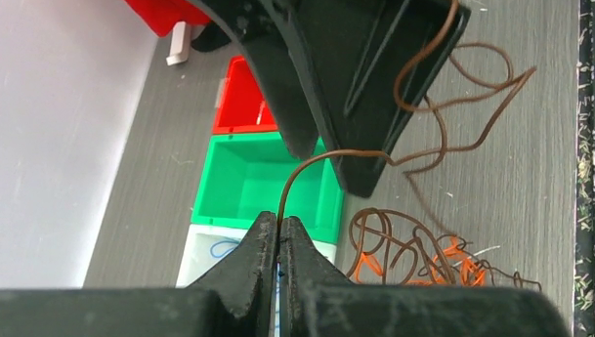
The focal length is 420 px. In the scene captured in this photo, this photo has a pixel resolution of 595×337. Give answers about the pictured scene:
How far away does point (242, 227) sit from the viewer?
1.597ft

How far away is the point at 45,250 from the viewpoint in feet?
2.223

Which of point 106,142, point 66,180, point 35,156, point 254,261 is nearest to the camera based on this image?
point 254,261

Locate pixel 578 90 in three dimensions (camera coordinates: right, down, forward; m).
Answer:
(0.287, -0.080, 0.438)

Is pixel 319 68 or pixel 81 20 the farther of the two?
pixel 81 20

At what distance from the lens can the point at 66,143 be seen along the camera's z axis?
71.1cm

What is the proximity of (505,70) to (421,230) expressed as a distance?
0.666 feet

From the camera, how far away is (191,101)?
0.727 m

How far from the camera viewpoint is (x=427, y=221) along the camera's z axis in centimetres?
46.8

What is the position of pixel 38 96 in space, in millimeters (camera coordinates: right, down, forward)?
(-424, -118, 672)

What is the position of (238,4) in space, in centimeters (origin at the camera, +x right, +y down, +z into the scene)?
(-3.1, -8.7, 22.4)

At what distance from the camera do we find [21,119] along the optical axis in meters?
0.649

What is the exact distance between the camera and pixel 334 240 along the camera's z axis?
1.567 feet

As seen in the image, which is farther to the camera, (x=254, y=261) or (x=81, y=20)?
(x=81, y=20)

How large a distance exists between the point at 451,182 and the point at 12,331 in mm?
476

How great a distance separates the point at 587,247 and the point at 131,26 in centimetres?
81.5

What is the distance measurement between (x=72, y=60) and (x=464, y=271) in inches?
27.43

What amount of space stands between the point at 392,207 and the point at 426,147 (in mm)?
80

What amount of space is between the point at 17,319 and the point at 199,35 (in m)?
0.786

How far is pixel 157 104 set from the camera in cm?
77.2

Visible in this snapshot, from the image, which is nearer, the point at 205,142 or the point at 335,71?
the point at 335,71

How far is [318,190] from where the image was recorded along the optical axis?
542mm

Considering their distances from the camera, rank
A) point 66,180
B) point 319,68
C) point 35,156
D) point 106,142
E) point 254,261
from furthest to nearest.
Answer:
point 106,142 > point 66,180 > point 35,156 > point 319,68 > point 254,261
